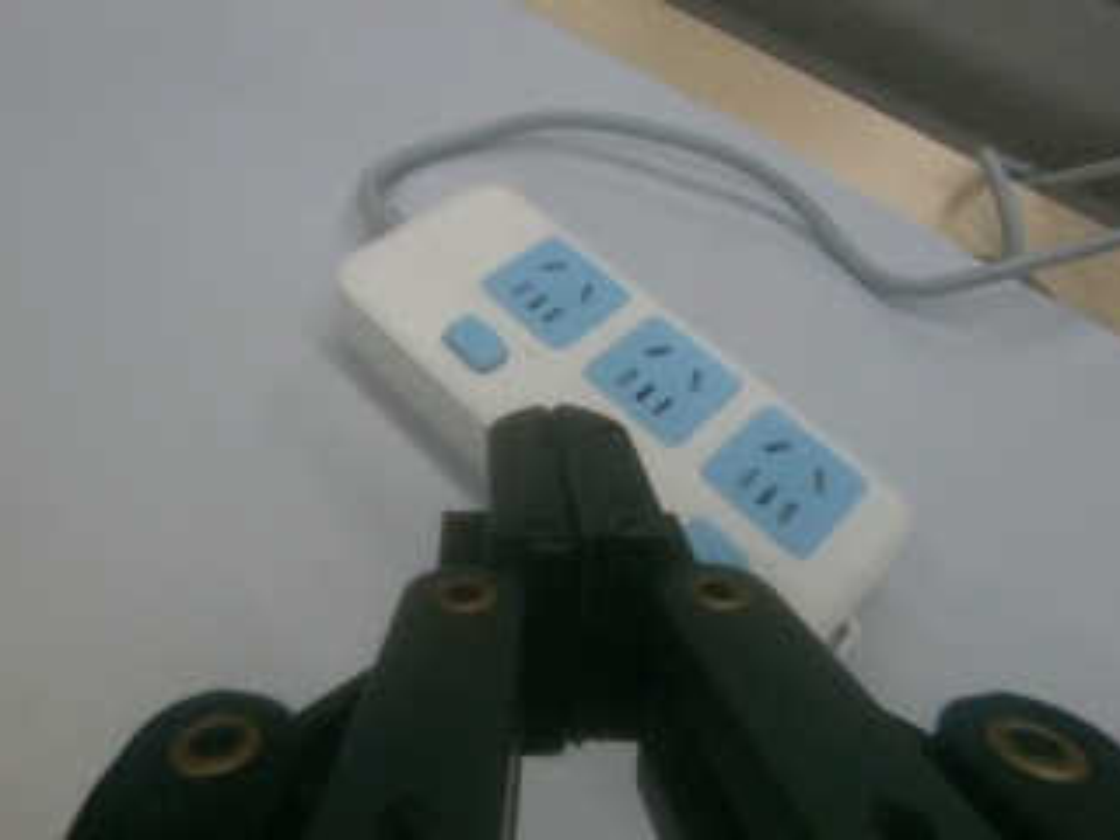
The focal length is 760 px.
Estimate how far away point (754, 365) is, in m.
0.257
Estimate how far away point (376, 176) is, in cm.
27.5
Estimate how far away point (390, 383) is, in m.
0.232
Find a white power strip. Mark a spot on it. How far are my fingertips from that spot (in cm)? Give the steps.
Where the fingertips would meet: pixel (541, 478), depth ≈ 11.2 cm
White power strip: pixel (495, 323), depth ≈ 21.8 cm
Ahead = object depth - fingertip depth = 21.8 - 11.2 = 10.6 cm
Right of the fingertips ≈ -0.5 cm
Down from the fingertips ≈ -3.6 cm
Straight-line distance = √(ahead² + right² + down²) = √(10.6² + (-0.5)² + (-3.6)²) = 11.2 cm
